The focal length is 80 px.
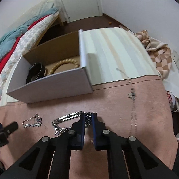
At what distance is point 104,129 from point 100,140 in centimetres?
1.7

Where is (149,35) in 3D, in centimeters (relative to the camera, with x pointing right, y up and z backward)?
(61.8, 56.2, -56.8)

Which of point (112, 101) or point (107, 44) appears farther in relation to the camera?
point (107, 44)

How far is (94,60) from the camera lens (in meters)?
0.193

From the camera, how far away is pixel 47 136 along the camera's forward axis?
13.2cm

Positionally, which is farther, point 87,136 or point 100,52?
point 100,52

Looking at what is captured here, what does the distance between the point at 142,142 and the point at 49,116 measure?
17.9 centimetres

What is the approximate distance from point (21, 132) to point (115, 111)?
22.6 centimetres

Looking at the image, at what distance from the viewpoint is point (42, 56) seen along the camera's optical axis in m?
0.192

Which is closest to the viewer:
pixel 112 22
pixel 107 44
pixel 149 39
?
pixel 107 44

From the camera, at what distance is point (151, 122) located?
110mm

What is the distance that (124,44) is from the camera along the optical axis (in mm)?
202

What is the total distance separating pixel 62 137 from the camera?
6.6cm

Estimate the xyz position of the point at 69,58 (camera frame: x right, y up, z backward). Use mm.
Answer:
(-52, 82, -210)

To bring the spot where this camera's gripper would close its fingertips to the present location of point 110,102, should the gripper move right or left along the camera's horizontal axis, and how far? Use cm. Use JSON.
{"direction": "right", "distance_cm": 3.7}

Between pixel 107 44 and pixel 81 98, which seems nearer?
pixel 81 98

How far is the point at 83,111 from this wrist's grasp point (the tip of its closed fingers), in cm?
1.9

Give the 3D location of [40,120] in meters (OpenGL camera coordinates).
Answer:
(-0.104, -0.065, -0.149)

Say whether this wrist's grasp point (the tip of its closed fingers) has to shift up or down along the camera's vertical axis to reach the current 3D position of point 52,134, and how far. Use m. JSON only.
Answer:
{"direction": "down", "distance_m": 0.042}

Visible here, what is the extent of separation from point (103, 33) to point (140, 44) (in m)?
0.125

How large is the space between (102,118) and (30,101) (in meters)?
0.164

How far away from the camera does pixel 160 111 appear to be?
114 millimetres

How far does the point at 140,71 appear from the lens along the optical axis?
0.157 m

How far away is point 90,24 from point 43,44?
1636mm

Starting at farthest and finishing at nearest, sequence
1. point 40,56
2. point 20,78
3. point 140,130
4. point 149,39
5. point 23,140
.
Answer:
point 149,39 → point 40,56 → point 20,78 → point 23,140 → point 140,130

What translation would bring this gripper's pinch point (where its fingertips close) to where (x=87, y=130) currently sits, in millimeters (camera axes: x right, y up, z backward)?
(-2, -24, 0)

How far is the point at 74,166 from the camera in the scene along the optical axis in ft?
0.327
